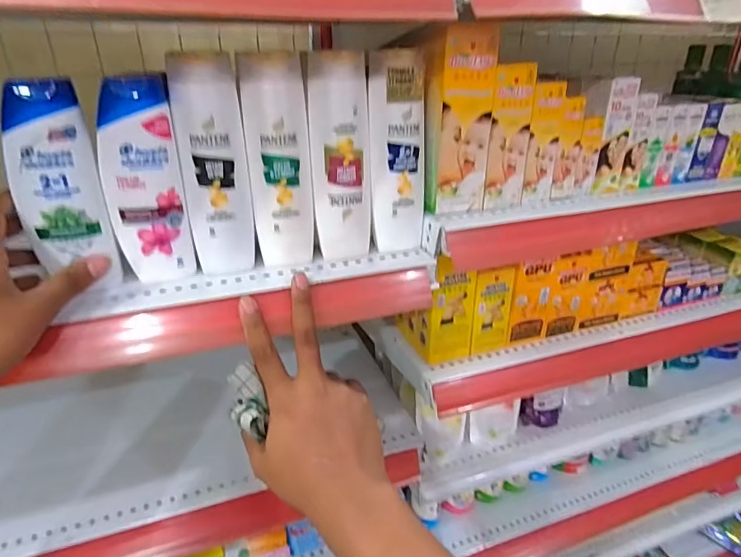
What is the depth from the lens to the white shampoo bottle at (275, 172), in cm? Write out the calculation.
Opposite edges: (266, 52), (289, 266)
Physical size across the view ≈ 19.1 cm
Size in pixels = √((289 − 266)² + (266 − 52)²) = 215 px
Focal length ≈ 470 px
Depth = focal length × physical size / size in pixels = 470 × 19.1 / 215 = 41.8 cm
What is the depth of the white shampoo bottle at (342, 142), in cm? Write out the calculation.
Opposite edges: (333, 51), (346, 259)
Physical size across the view ≈ 19.0 cm
Size in pixels = √((346 − 333)² + (259 − 51)²) = 208 px
Depth = focal length × physical size / size in pixels = 470 × 19.0 / 208 = 42.9 cm
